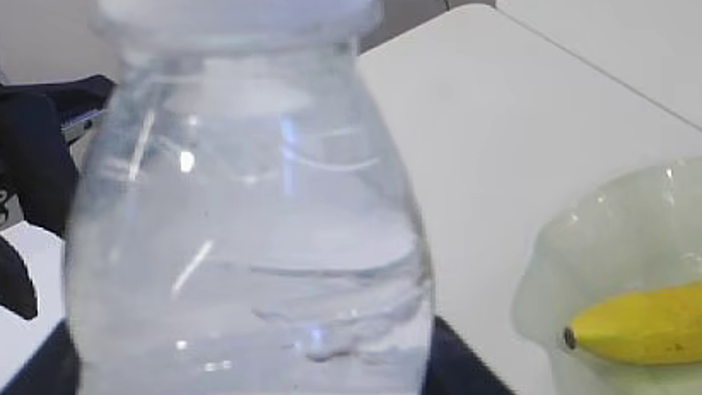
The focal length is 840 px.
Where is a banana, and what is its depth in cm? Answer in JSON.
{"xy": [694, 318], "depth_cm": 46.1}
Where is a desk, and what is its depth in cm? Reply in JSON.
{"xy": [525, 74], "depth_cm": 75.9}
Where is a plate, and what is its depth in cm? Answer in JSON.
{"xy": [593, 247], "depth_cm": 52.3}
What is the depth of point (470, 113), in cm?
74.0
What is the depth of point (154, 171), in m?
0.088
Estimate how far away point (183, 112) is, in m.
0.086
